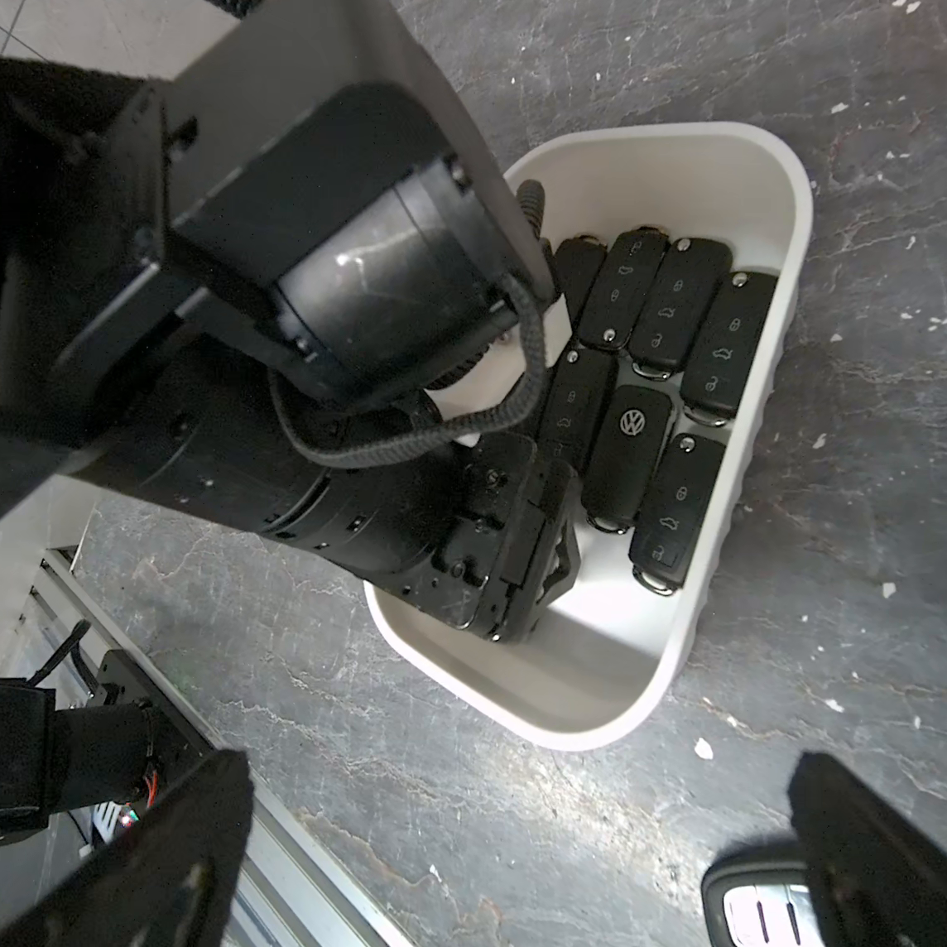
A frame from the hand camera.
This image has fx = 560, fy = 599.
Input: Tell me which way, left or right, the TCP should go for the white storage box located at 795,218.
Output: Right.
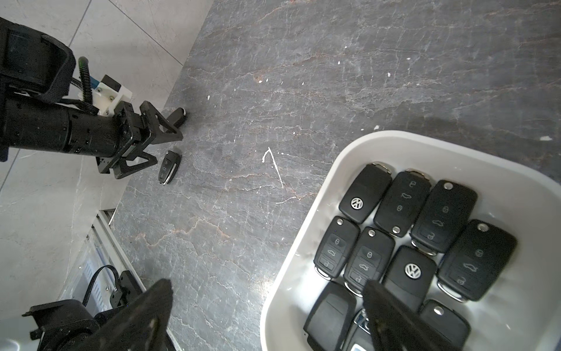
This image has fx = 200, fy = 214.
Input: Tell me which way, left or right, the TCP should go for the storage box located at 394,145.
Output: Right.
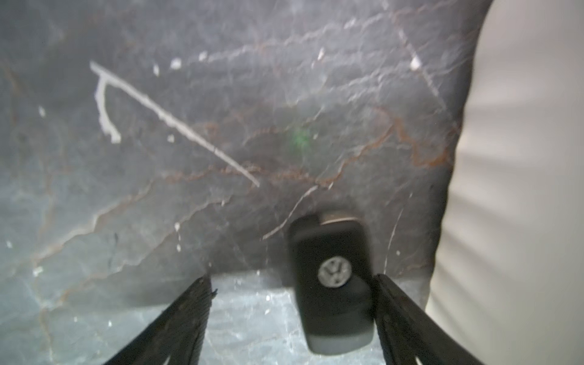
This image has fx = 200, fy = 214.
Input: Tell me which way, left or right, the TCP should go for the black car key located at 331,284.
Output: Right.
